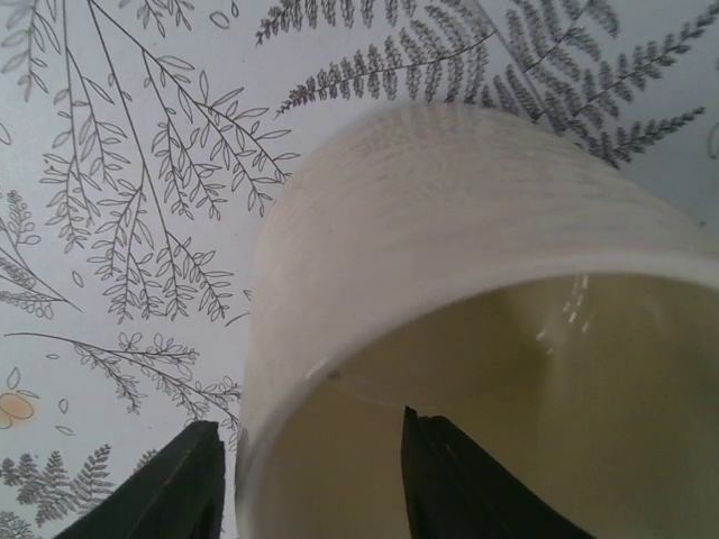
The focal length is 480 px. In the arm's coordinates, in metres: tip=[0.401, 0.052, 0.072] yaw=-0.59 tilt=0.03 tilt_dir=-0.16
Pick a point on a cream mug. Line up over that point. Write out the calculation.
Cream mug: at (627, 390)
Going straight down, the gripper lands at: (318, 297)
Error right in the image ≈ 0.075 m
Error up in the image ≈ -0.006 m
Image right, in the arm's axes = (cos(yaw), sin(yaw)) = (cos(-0.59), sin(-0.59)) = (0.831, -0.556)
Image up, in the arm's axes = (-sin(yaw), cos(yaw)) = (0.556, 0.831)
Move = error right × image right + error up × image up = 0.075 × (0.831, -0.556) + (-0.006) × (0.556, 0.831) = (0.059, -0.047) m
Target = tip + move = (0.401, 0.052) + (0.059, -0.047) = (0.460, 0.005) m
Length of the move = √(0.059² + (-0.047)²) = 0.075 m
Lined up before moving (within 0.02 m)? 0.075 ≥ 0.02, so no
